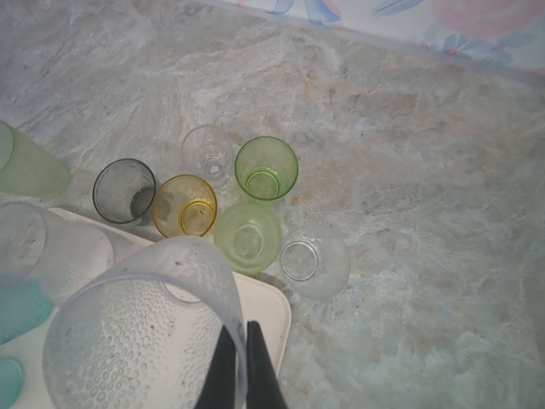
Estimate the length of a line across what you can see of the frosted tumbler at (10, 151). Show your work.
Physical size ≈ 7.0 cm
Edges: (2, 191), (16, 129)
Size in the image = √((16 − 2)² + (191 − 129)²) = 64 px
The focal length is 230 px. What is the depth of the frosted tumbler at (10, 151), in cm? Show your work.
Depth = focal length × physical size ÷ size in the image = 230 × 7.0 ÷ 64 = 25.2 cm
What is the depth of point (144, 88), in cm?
38.9
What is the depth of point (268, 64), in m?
0.390
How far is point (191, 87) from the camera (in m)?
0.386
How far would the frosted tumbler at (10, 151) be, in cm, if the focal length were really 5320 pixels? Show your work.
Depth = focal length × physical size ÷ size in the image = 5320 × 7.0 ÷ 64 = 581.9 cm
